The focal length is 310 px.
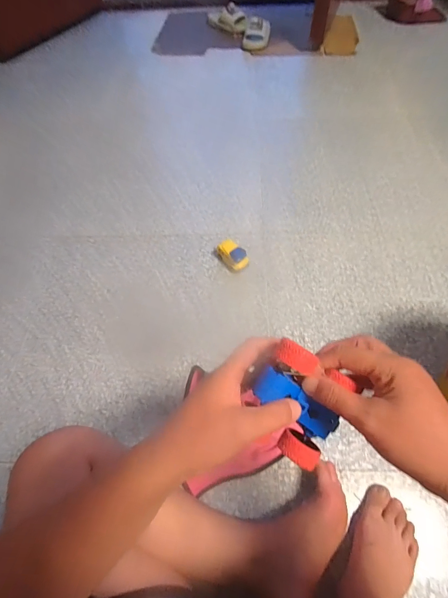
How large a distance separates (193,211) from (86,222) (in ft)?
1.125

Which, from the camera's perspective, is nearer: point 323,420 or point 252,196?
point 323,420

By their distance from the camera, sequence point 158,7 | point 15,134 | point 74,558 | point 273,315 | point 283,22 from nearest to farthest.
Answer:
point 74,558, point 273,315, point 15,134, point 283,22, point 158,7

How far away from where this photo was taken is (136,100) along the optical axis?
1.432m

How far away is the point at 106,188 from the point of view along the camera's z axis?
1.082 m

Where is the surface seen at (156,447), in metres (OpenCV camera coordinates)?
(-0.054, 0.120, 0.249)

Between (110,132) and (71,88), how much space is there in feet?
1.682

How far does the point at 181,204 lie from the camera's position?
3.294 feet

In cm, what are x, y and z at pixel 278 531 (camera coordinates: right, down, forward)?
(8.8, 37.5, 49.8)

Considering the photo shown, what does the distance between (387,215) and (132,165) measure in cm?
89.2

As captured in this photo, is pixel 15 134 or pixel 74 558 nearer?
pixel 74 558

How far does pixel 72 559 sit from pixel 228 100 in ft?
5.096

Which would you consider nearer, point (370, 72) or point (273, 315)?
point (273, 315)

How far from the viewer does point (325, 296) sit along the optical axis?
0.801m

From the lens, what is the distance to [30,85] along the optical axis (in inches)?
62.65

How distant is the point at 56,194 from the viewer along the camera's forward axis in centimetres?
107.6

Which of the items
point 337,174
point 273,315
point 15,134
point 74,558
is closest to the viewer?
point 74,558

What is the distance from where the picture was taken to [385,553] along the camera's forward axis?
0.504 meters

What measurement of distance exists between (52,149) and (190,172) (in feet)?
2.139

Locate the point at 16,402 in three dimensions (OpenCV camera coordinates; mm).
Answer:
(-459, 229, 682)

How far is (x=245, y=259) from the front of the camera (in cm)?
84.2

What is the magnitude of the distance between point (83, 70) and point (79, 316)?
5.121 feet

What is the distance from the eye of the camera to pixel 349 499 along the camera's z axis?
0.569 metres
